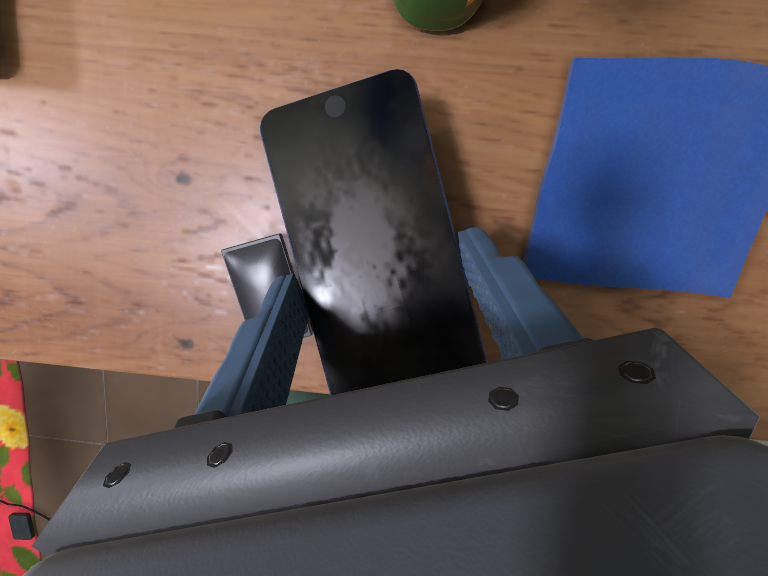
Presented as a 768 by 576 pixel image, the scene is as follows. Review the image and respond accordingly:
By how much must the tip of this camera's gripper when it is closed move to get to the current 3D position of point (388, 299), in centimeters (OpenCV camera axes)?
(0.4, 1.2, -0.3)

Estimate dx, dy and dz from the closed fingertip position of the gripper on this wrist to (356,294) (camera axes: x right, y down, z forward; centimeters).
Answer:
(-1.0, 0.9, -0.2)

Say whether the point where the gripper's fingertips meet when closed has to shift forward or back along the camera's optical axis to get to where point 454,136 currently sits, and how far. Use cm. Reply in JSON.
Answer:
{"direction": "forward", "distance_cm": 3.5}

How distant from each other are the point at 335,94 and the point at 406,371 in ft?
0.395

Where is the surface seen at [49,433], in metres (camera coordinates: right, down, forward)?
(-1.089, 0.474, 1.149)

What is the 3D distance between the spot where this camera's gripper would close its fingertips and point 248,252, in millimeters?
89

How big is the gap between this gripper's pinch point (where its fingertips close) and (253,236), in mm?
92

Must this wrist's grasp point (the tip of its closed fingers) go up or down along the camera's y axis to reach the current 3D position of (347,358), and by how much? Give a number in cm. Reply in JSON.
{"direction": "down", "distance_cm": 3.7}

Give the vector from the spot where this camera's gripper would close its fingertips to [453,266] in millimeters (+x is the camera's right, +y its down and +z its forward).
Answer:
(31, -2, -6)

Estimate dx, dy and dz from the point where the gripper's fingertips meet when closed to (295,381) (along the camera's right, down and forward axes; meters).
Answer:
(-0.053, 0.064, 0.066)

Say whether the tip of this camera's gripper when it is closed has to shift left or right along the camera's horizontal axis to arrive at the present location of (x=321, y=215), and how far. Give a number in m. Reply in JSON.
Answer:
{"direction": "left", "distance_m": 0.025}

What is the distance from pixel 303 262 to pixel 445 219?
63 millimetres

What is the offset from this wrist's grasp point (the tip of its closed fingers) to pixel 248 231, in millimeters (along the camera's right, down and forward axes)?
(-76, -26, 51)

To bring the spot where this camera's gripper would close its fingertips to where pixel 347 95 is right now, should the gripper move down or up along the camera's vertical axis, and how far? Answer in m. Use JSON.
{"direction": "up", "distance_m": 0.074}

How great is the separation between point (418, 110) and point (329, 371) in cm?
11.6

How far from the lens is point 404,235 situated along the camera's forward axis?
0.148 metres

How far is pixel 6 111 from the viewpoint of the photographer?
19.9cm

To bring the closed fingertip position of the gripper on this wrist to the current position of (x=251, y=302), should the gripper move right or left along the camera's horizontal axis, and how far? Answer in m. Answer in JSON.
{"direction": "left", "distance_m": 0.074}

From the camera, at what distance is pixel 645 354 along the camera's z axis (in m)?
0.057

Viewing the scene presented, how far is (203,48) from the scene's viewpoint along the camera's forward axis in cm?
18.7
